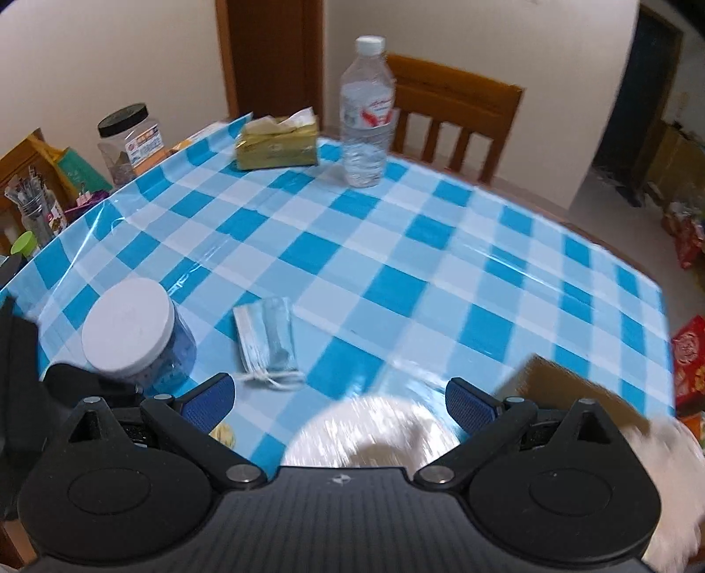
Which object lies further away from the lens, point 606,299 or the tissue pack at 278,140? Format: JSON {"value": "tissue pack at 278,140"}
Which is the far one, the wooden chair at 454,109 or the table at 397,246? Format: JSON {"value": "wooden chair"}
Is the separation between point 565,322 and the camera under 60 cm? Format: JSON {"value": true}
please estimate depth for point 521,518
Answer in cm. Format: JSON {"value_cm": 4.0}
Find the depth of point 307,20. Answer in cm. Format: JSON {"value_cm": 148.0}
